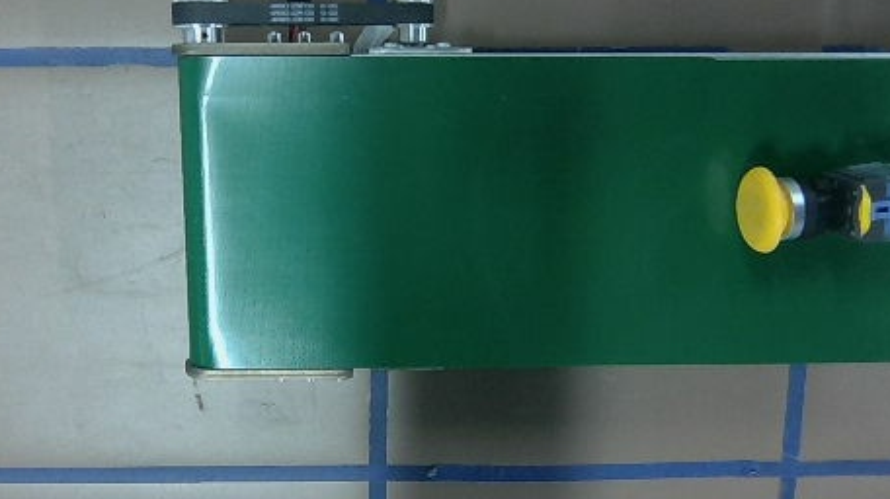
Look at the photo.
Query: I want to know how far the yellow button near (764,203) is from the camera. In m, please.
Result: roughly 0.409 m
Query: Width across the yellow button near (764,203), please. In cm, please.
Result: roughly 2.6 cm
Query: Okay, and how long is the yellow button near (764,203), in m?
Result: roughly 0.038 m
